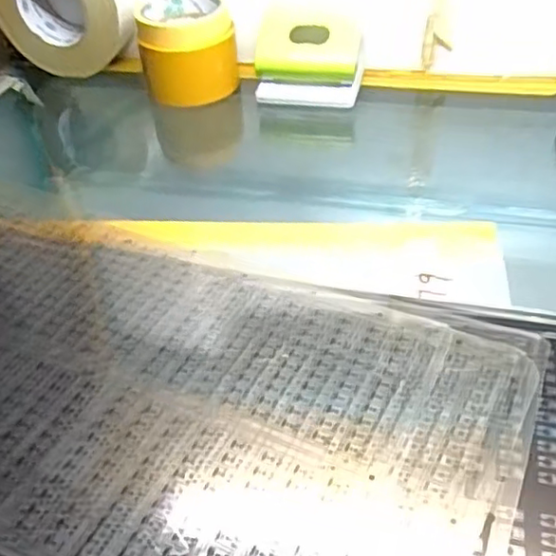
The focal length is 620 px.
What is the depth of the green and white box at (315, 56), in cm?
60.7
